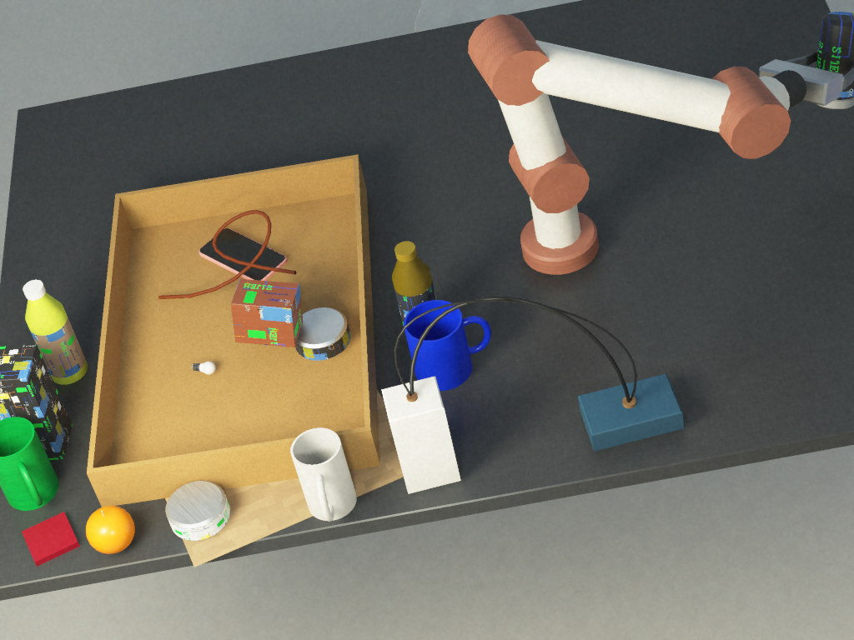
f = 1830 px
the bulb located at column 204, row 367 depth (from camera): 2.73 m
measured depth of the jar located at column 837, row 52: 2.72 m
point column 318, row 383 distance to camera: 2.69 m
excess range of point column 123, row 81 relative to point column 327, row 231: 2.03 m
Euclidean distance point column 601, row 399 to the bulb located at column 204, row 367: 0.61 m
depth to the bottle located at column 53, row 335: 2.71 m
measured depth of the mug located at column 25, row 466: 2.54 m
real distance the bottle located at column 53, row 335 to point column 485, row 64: 0.76 m
